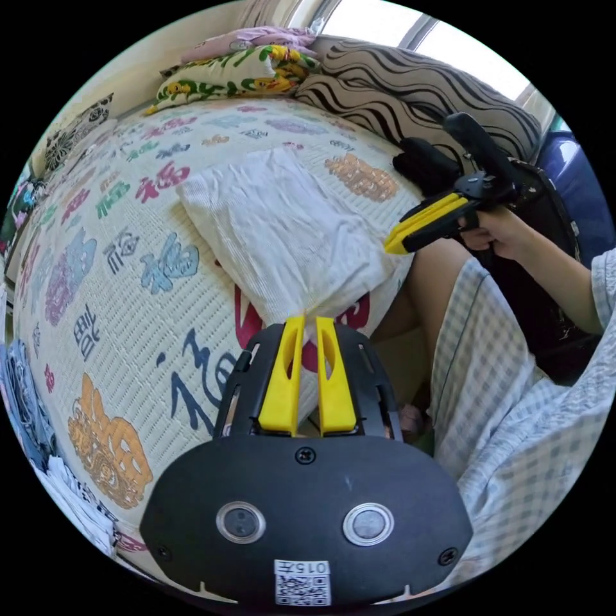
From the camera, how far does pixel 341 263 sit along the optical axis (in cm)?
19.7

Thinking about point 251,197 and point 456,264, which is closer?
point 251,197

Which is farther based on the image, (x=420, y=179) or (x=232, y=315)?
(x=420, y=179)

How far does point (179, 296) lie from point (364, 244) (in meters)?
0.228

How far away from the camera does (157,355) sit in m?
0.137

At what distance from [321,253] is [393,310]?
23.3cm

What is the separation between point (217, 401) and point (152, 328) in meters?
0.100

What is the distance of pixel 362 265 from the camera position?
207mm

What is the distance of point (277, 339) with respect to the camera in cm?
9.9

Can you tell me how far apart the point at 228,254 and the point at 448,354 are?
0.959ft

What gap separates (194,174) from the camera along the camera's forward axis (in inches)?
7.92

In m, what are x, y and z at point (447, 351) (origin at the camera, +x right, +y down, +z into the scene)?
(0.185, 0.050, 0.198)

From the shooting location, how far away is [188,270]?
0.165 metres

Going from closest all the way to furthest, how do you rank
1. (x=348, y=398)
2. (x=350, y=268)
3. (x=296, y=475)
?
(x=296, y=475)
(x=348, y=398)
(x=350, y=268)

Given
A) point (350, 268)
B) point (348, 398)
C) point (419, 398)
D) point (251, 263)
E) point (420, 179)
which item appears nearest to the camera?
point (348, 398)

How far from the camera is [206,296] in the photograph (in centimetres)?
16.5

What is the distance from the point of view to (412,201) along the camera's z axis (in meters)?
0.311

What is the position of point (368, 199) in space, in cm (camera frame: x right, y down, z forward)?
(10.1, -19.8, 26.5)

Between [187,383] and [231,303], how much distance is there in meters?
0.090

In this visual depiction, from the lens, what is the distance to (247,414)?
0.062 meters

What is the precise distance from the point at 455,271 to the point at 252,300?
0.279 metres

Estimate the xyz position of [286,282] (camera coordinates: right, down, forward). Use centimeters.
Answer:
(-2.3, -3.1, 17.3)
